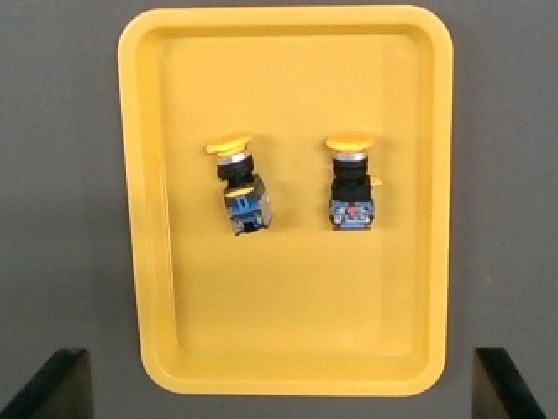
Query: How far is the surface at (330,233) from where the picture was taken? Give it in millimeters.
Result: around 571 mm
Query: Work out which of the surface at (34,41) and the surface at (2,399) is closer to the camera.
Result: the surface at (34,41)
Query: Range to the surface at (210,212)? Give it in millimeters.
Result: around 577 mm
